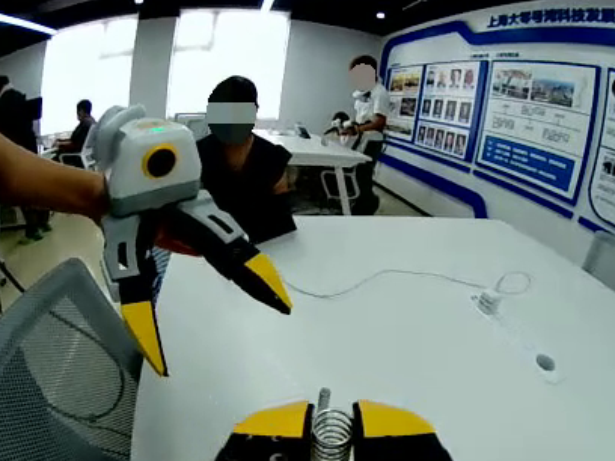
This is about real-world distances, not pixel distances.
The distance of the spot at pixel (288, 428) from the spot at pixel (110, 56) is about 5.27 m.
The distance of the spot at pixel (335, 192) from the spot at pixel (448, 18) is about 2.52 m.
The distance of the spot at pixel (475, 356) from the spot at pixel (291, 91) is about 4.60 m.
Along the camera's viewing axis, the spot at pixel (110, 56) is 3.53 m out.
Along the camera's viewing axis, the spot at pixel (288, 428) is 0.08 m out.
The camera's distance to the spot at pixel (291, 91) comes out to 4.38 m.
Seen from the camera, of the spot at pixel (299, 95) and the spot at pixel (448, 18) the further one is the spot at pixel (299, 95).
